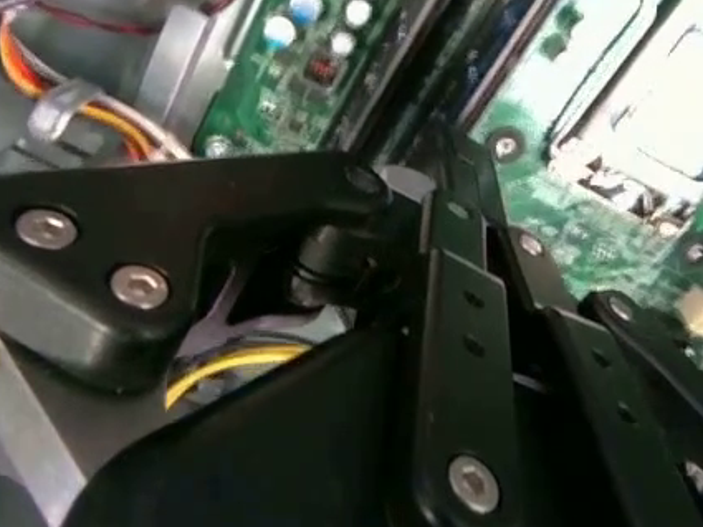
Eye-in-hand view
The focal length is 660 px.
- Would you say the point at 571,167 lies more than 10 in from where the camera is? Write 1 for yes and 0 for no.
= 0
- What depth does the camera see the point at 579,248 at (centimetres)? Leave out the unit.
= 21.0
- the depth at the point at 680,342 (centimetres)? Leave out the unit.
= 22.3
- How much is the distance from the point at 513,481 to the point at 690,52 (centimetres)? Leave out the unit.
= 14.7
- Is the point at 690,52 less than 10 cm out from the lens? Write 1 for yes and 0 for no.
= 0
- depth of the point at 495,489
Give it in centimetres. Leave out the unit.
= 6.7
